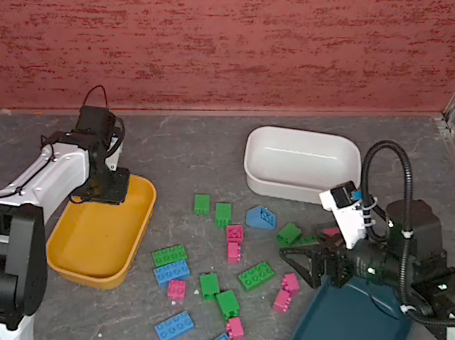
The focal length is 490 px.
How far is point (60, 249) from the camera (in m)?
0.970
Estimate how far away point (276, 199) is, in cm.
108.4
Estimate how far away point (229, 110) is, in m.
1.286
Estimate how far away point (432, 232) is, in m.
0.624
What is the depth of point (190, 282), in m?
0.949
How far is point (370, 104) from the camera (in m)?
1.272
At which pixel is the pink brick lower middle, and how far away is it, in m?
(234, 244), 0.976 m
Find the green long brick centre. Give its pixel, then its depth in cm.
(260, 272), 94.6 cm
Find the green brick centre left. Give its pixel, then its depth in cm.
(209, 284), 91.8 cm
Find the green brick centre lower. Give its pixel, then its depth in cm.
(229, 309), 88.8 cm
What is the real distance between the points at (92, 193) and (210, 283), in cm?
27.5
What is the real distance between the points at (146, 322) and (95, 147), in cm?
35.4
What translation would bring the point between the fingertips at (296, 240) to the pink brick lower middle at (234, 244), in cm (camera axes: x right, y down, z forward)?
-8.8, 3.5, 16.7
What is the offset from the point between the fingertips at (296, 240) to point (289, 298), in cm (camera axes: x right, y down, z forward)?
0.7, 12.3, 9.6
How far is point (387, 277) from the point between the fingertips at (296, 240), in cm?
16.5
